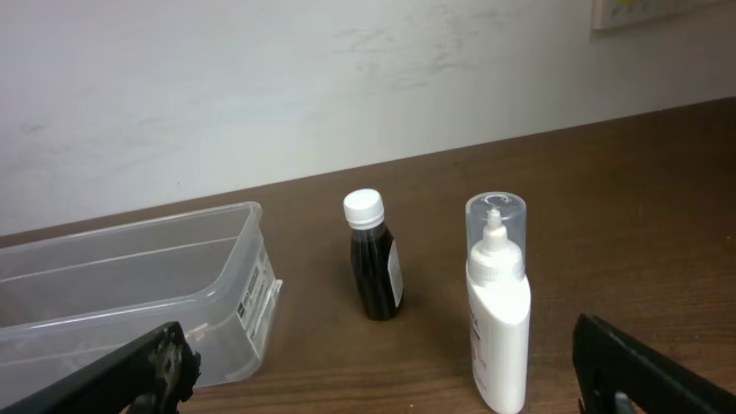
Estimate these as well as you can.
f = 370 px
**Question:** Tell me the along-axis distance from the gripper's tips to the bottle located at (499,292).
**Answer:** 0.083 m

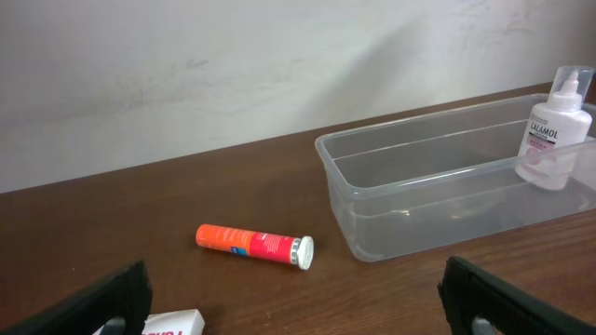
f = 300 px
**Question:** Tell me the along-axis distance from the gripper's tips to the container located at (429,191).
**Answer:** 0.161 m

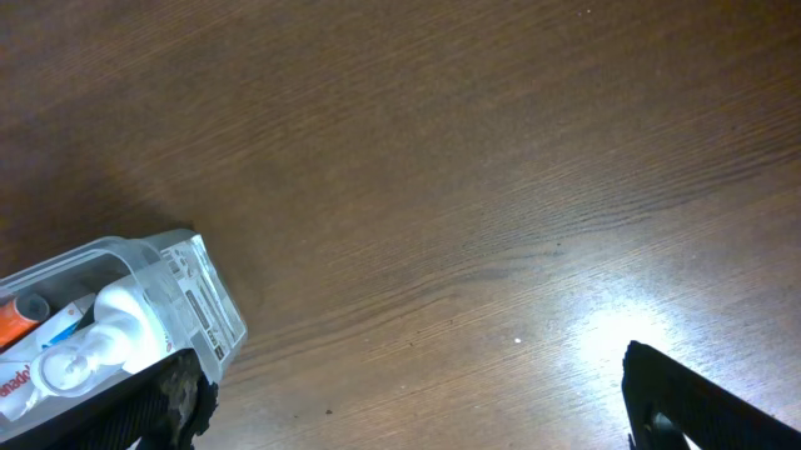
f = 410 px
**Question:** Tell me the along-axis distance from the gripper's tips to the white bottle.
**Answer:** 0.119 m

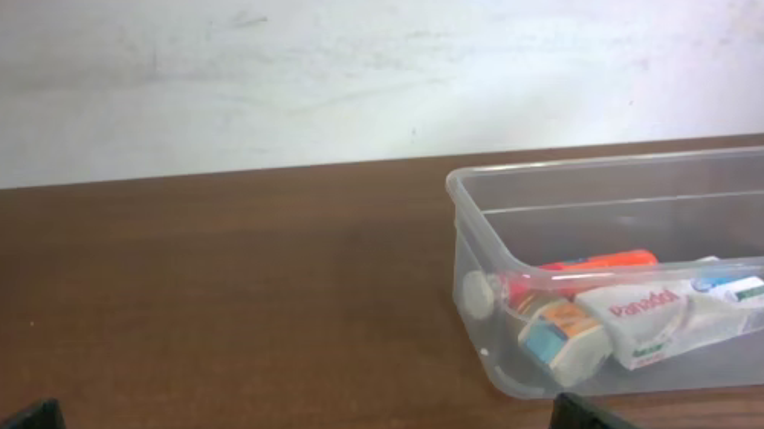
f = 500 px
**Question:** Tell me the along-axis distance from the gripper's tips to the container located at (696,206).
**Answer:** 0.265 m

